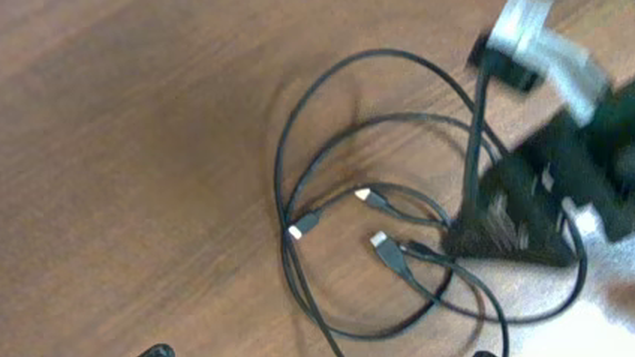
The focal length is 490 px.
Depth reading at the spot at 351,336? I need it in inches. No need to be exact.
Approximately 17 in.
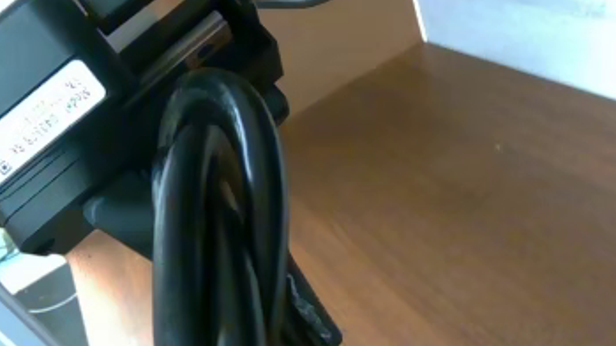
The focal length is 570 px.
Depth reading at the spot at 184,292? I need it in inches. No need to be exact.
Approximately 3 in.
